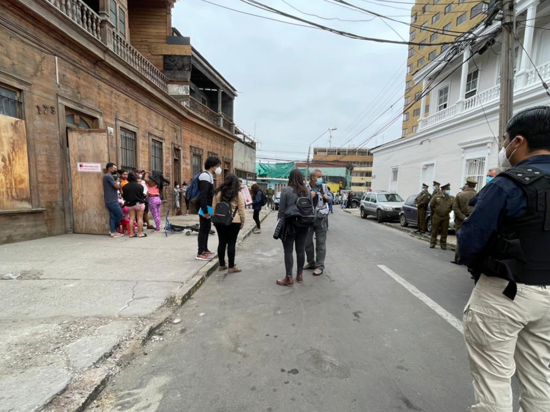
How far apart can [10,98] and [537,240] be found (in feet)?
29.3

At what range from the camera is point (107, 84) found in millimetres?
10033

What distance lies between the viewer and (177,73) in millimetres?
15866

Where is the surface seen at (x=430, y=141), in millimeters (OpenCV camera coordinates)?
(8642, -3542, 17349)

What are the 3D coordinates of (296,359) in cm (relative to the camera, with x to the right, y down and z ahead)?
(20, 140, 278)

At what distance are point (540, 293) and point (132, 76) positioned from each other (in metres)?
12.3

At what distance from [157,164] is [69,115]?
5.17 metres

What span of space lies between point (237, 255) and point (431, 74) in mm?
16989

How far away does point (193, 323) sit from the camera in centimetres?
360

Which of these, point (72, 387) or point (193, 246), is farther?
point (193, 246)

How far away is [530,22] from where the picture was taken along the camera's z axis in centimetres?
1149

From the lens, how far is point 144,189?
8.68m

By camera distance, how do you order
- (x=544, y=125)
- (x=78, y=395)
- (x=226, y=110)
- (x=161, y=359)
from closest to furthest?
1. (x=544, y=125)
2. (x=78, y=395)
3. (x=161, y=359)
4. (x=226, y=110)

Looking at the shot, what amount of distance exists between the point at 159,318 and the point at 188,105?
14563 millimetres

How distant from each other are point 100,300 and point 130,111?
9.10m

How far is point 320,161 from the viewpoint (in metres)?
73.0

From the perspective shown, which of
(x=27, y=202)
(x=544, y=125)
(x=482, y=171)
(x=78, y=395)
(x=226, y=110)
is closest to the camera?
(x=544, y=125)

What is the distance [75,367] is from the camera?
8.31 ft

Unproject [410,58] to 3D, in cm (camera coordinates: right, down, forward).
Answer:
(2337, -2502, 5468)

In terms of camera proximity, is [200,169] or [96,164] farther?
[200,169]

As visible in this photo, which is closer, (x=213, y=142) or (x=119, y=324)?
(x=119, y=324)

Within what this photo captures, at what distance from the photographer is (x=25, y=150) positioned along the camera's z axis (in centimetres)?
720

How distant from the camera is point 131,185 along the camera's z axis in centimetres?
792
